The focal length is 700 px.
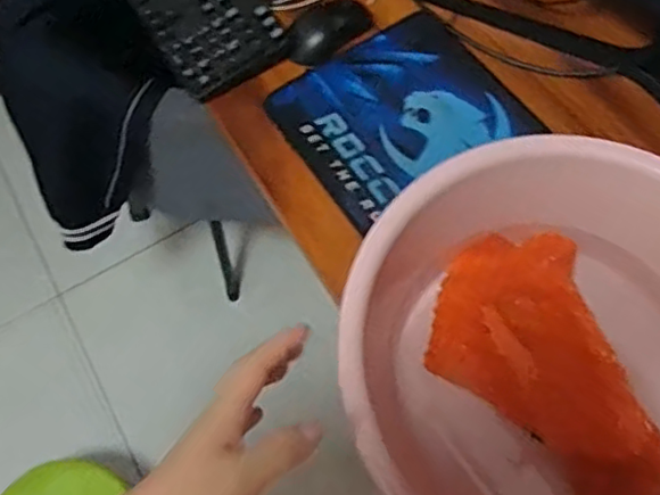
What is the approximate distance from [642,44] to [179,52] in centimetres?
52.7

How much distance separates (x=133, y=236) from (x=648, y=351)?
1246 millimetres

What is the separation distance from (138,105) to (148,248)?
71.1cm

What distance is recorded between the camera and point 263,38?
0.77 metres

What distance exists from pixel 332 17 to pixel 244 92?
146 mm

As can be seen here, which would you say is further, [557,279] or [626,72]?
[626,72]

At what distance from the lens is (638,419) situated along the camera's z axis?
0.58m

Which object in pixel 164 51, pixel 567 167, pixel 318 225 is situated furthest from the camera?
pixel 164 51

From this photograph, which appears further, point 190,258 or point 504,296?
point 190,258

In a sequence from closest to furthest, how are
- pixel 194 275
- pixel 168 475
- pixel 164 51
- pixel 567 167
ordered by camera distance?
pixel 168 475, pixel 567 167, pixel 164 51, pixel 194 275

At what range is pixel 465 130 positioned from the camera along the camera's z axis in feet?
2.53

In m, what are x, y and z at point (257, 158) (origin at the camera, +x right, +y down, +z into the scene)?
(-0.078, -0.099, 0.759)

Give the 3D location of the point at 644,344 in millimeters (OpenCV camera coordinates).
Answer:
(279, 83, 629)

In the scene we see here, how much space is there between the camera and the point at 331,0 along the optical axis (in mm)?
834

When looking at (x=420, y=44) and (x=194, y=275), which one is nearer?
(x=420, y=44)

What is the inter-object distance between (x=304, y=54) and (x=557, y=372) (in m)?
0.44

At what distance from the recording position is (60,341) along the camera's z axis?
1.47 metres

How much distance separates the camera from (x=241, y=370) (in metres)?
0.43

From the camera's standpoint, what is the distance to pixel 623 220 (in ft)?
2.00

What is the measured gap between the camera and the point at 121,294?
4.854ft

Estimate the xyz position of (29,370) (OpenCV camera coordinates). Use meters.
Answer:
(-0.601, 0.240, 1.449)

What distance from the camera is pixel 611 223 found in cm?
61.9

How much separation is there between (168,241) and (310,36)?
2.788ft
